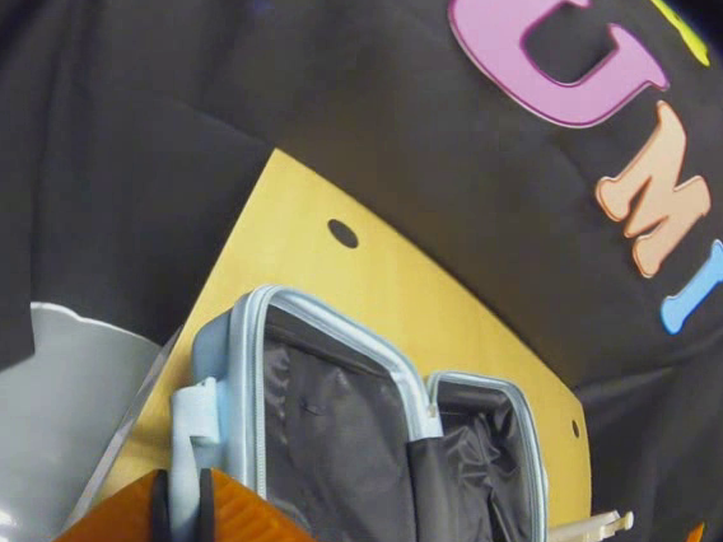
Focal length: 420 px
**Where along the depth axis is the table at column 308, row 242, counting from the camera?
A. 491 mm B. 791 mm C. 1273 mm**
A

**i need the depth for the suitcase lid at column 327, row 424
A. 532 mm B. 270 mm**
B

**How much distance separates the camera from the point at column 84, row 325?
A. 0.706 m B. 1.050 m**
A

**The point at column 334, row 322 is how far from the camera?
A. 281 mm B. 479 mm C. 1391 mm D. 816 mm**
A

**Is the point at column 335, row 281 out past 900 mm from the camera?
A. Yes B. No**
B

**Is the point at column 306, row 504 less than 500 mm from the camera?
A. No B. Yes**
B

